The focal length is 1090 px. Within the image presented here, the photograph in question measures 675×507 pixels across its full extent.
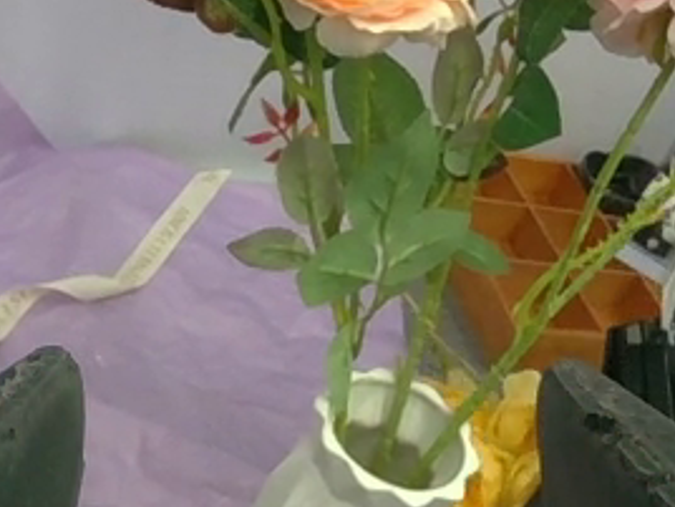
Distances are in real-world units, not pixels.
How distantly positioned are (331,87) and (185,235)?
1.575 feet

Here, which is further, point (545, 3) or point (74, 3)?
point (74, 3)

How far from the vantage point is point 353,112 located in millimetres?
380

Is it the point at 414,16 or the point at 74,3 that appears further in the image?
the point at 74,3

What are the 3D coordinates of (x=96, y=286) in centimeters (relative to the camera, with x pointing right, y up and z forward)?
(-17.3, -2.4, 78.2)

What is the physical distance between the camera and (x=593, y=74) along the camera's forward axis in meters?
1.058

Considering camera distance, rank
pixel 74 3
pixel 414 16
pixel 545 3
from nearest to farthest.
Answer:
pixel 414 16 → pixel 545 3 → pixel 74 3

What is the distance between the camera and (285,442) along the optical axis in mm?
742

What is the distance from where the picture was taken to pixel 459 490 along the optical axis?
428 mm

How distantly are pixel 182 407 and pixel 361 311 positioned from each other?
347 millimetres

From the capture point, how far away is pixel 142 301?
797 mm

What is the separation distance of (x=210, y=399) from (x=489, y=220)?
37.2 cm

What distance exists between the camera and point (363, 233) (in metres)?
0.376

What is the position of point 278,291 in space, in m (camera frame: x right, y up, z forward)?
(-0.047, -0.030, 0.863)

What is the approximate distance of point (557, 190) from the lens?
1084mm

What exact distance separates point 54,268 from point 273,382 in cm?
17.9

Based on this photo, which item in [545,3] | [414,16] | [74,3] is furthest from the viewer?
[74,3]

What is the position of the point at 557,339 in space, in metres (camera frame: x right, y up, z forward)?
(0.178, -0.069, 0.882)

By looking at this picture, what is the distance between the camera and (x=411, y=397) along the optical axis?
460 mm

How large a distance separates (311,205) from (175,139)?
58.3 cm

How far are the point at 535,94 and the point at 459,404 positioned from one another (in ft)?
0.452

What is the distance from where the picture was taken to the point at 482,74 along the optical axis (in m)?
0.400
